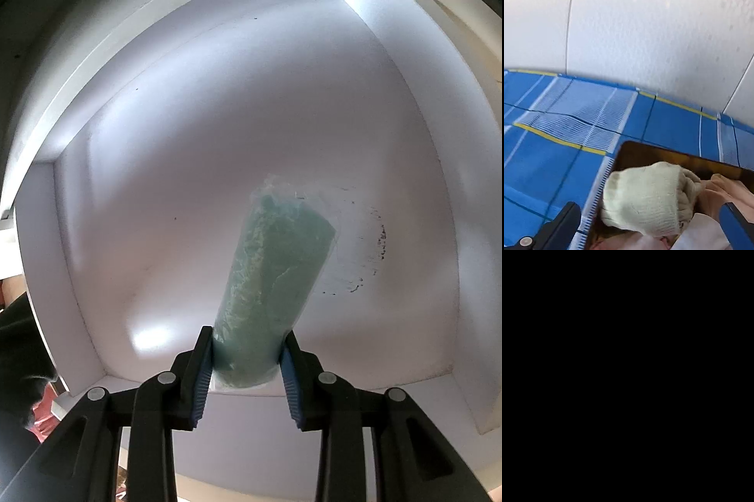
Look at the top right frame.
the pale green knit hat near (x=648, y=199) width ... 3.3 inches
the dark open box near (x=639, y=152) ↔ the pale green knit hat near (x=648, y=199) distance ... 3.9 inches
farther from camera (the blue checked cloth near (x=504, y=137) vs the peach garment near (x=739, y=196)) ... the blue checked cloth
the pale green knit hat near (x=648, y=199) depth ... 5.5 inches
